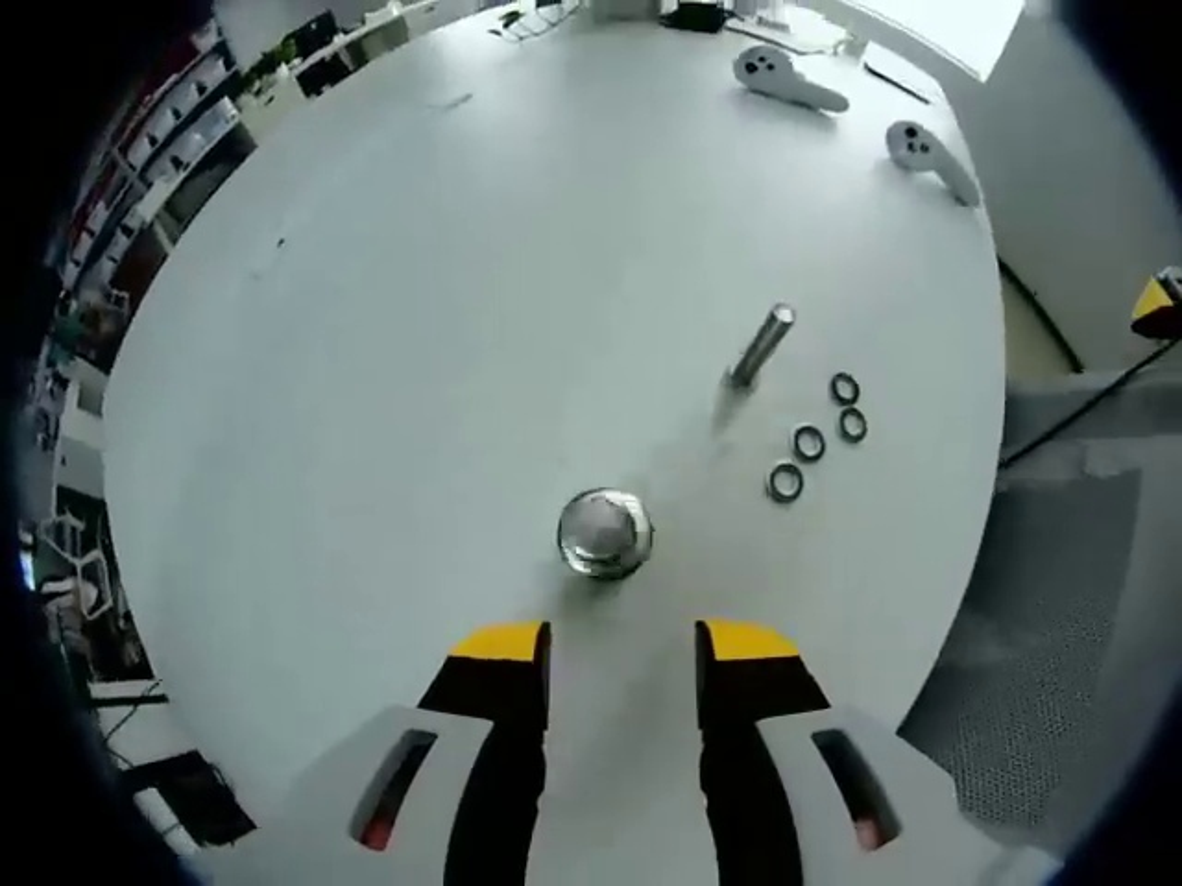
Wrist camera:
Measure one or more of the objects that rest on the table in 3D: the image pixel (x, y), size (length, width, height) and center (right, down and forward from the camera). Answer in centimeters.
1. silver metal bolt: [780, 320], [1.0, 0.7, 6.1], [6.8, -3.7, 14.8] cm

